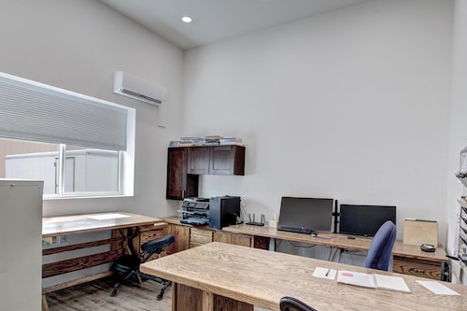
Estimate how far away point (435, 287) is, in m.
1.686
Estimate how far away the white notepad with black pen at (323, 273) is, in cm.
190.2
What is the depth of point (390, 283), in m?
1.725
